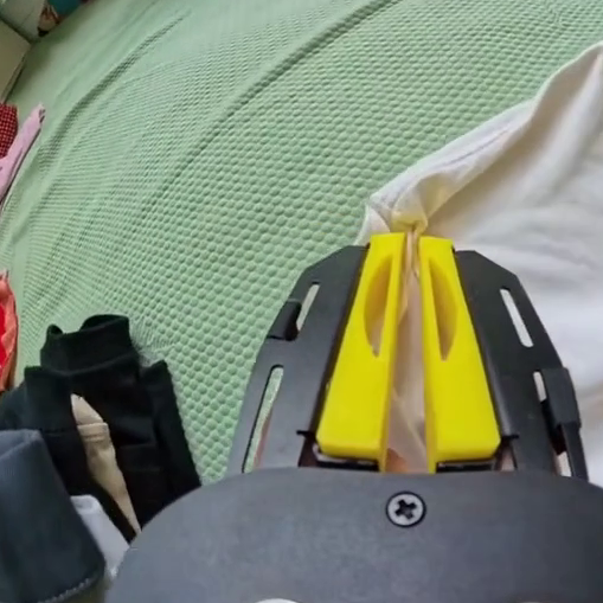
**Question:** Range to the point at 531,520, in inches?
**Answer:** I'd estimate 1.6 in.

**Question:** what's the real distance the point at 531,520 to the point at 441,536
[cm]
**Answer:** My estimate is 1.5 cm.

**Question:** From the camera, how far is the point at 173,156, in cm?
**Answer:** I'd say 26.5 cm.

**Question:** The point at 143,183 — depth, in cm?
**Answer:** Depth: 27.5 cm.

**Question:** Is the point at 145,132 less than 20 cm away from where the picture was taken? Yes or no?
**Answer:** no

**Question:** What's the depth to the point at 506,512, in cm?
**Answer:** Its depth is about 4.3 cm.

